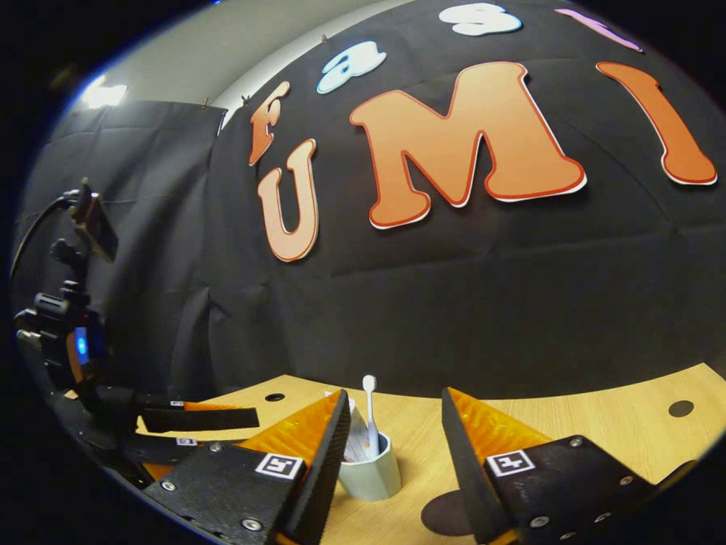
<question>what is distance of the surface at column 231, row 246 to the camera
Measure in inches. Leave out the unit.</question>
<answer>30.8</answer>
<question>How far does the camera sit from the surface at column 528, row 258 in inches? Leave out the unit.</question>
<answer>11.9</answer>
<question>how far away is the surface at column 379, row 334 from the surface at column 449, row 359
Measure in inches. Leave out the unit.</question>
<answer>5.9</answer>
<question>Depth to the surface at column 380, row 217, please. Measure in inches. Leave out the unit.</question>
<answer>17.3</answer>
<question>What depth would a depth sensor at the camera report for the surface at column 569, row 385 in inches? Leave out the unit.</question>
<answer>11.2</answer>
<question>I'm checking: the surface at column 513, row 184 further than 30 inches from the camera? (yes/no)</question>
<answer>no</answer>
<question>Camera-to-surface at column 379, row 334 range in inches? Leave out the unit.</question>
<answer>19.6</answer>
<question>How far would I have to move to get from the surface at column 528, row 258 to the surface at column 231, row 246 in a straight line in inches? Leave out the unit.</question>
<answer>32.2</answer>
